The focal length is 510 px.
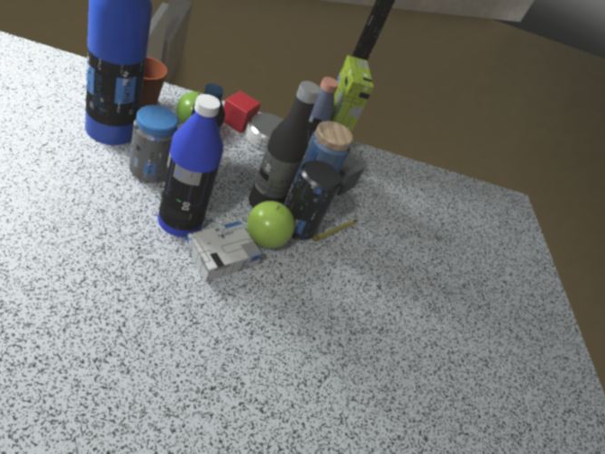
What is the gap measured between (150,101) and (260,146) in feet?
0.71

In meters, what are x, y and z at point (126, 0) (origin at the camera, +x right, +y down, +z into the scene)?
(-0.242, -0.311, 0.689)

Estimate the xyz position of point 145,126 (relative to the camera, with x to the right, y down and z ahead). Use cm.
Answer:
(-23.2, -14.8, 74.2)

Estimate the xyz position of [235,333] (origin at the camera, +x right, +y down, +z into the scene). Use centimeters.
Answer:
(-9.0, 14.3, 68.2)

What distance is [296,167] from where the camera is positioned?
2.625ft

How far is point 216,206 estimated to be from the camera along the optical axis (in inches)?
32.78

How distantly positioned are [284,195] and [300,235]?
7.0cm

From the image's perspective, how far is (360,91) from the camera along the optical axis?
91.4 cm

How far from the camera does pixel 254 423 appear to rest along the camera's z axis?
608mm

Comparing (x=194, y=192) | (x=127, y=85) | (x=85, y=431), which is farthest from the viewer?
(x=127, y=85)

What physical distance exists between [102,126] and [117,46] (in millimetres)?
149

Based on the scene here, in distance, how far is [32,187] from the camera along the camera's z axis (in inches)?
28.85

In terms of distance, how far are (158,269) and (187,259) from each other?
4.7 centimetres

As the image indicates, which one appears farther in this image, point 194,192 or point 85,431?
point 194,192

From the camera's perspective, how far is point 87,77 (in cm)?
77.9

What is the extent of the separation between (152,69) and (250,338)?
0.54 m

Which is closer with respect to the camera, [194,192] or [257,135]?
[194,192]

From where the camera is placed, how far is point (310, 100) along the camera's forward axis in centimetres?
72.2

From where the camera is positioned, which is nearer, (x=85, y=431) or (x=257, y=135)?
(x=85, y=431)

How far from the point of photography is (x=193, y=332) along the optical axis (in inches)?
26.04

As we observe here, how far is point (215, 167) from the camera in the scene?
68.9 cm

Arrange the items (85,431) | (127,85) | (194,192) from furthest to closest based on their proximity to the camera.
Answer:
(127,85), (194,192), (85,431)

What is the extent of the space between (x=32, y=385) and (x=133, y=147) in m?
0.38
